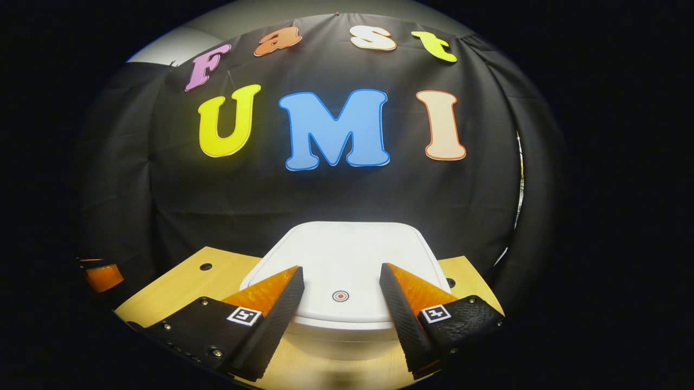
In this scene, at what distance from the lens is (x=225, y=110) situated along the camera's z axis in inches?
16.54

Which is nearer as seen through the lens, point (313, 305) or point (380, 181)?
point (313, 305)

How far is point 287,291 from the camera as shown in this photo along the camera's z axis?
0.335 ft

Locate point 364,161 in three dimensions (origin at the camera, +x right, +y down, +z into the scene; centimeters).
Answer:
(6.0, -13.2, 51.4)

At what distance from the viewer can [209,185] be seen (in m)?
0.511

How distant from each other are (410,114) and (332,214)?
461 millimetres

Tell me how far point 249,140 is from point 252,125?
0.182ft

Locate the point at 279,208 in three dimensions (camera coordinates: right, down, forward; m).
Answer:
(-0.221, 0.037, 0.558)

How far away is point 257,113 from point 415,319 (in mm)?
644

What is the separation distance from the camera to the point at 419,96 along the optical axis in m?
0.450

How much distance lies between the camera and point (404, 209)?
0.559m

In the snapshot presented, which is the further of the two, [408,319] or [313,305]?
[313,305]

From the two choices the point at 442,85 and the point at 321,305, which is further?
the point at 442,85

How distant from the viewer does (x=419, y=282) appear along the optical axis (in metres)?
0.110

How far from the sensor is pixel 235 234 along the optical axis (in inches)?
22.73

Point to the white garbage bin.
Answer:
(347, 331)

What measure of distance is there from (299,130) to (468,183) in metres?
0.627

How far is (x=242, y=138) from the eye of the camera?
464 millimetres
